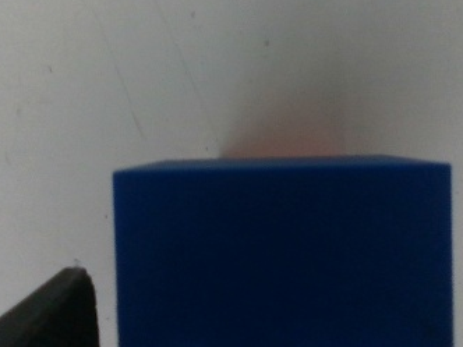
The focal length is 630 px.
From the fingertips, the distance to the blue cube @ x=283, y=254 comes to 0.8 inches.
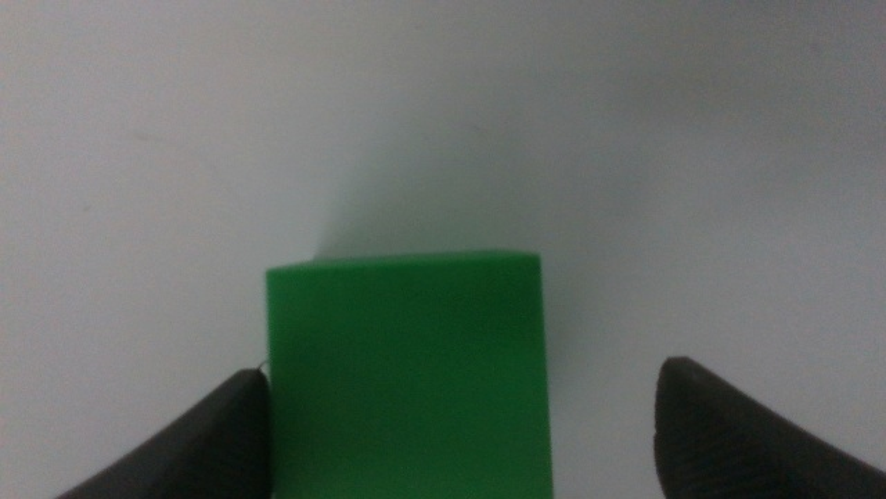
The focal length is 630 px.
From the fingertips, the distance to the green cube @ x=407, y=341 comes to 0.7 inches.
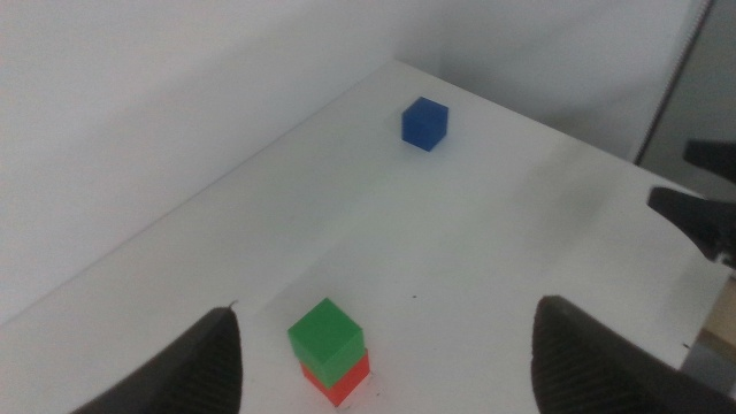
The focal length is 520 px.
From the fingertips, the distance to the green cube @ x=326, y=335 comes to 14.5 inches.
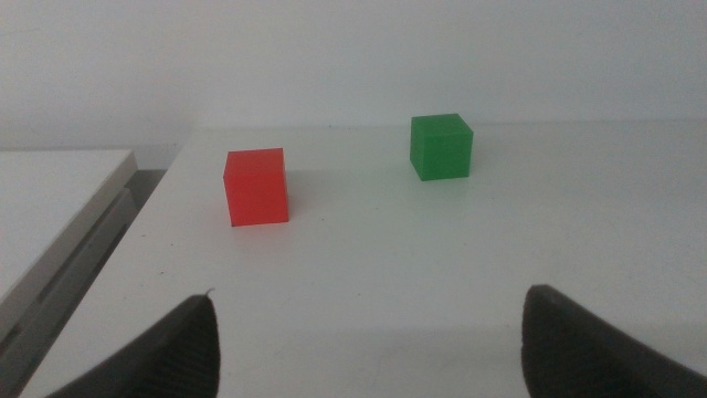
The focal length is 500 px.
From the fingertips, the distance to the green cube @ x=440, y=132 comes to 15.8 inches.
